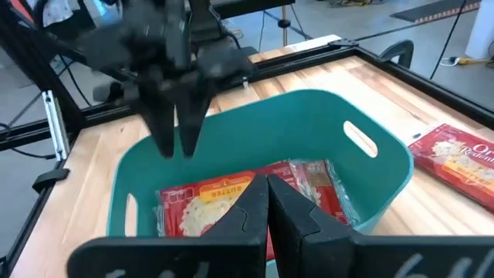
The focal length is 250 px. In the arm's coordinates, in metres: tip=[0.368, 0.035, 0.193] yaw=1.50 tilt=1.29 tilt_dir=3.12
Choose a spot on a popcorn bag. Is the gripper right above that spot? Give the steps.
Popcorn bag: pixel (455, 154)
Spot straight below the gripper: below the picture
Offset right in the picture ≈ 0.249 m
Offset up in the picture ≈ 0.183 m
Picture right, in the arm's axes = (cos(yaw), sin(yaw)) = (cos(1.50), sin(1.50)) = (0.071, 0.997)
Picture up, in the arm's axes = (-sin(yaw), cos(yaw)) = (-0.997, 0.071)
Move = offset right · picture right + offset up · picture up = 0.249 · (0.071, 0.997) + 0.183 · (-0.997, 0.071) = (-0.165, 0.261) m
Target = tip + move = (0.368, 0.035) + (-0.165, 0.261) = (0.203, 0.296) m
Length of the move = √((-0.165)² + 0.261²) = 0.309 m
Lined up (within 0.02 m)? 0.309 ≥ 0.02, so no
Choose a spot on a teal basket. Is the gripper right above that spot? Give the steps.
Teal basket: pixel (287, 127)
Spot straight below the gripper: below the picture
Offset right in the picture ≈ 0.028 m
Offset up in the picture ≈ 0.216 m
Picture right, in the arm's axes = (cos(yaw), sin(yaw)) = (cos(1.50), sin(1.50)) = (0.071, 0.997)
Picture up, in the arm's axes = (-sin(yaw), cos(yaw)) = (-0.997, 0.071)
Move = offset right · picture right + offset up · picture up = 0.028 · (0.071, 0.997) + 0.216 · (-0.997, 0.071) = (-0.213, 0.043) m
Target = tip + move = (0.368, 0.035) + (-0.213, 0.043) = (0.155, 0.078) m
Length of the move = √((-0.213)² + 0.043²) = 0.217 m
Lined up (within 0.02 m)? 0.217 ≥ 0.02, so no
